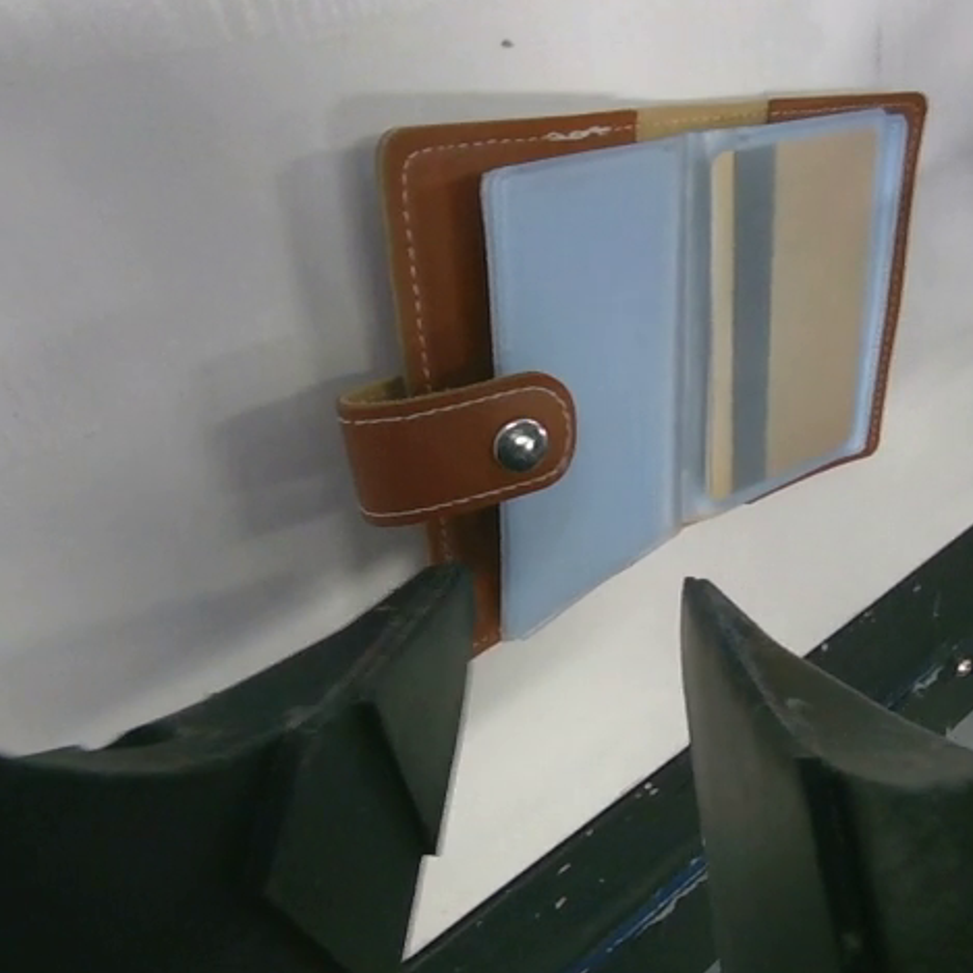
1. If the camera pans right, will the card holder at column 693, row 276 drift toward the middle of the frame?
yes
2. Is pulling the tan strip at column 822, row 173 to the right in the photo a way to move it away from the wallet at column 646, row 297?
yes
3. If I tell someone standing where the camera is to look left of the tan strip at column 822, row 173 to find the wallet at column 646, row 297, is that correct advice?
yes
